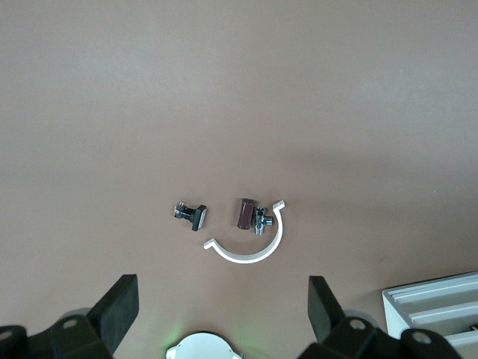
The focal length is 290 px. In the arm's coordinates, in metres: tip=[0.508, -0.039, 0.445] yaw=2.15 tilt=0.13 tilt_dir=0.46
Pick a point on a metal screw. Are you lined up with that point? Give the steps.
Metal screw: pixel (420, 336)
Where the gripper would land: (239, 166)
Error right in the picture ≈ 0.071 m
Error up in the picture ≈ 0.025 m (as if seen from straight overhead; perspective puts the point's pixel below the landing spot)
Picture right, in the arm's axes = (cos(yaw), sin(yaw)) = (cos(2.15), sin(2.15)) = (-0.547, 0.837)
Picture up, in the arm's axes = (-sin(yaw), cos(yaw)) = (-0.837, -0.547)
Move = error right · picture right + error up · picture up = 0.071 · (-0.547, 0.837) + 0.025 · (-0.837, -0.547) = (-0.060, 0.046) m
Goal = tip + move = (0.508, -0.039) + (-0.060, 0.046) = (0.448, 0.007) m
Distance to move = √((-0.060)² + 0.046²) = 0.076 m
Lined up (within 0.02 m)? 0.076 ≥ 0.02, so no
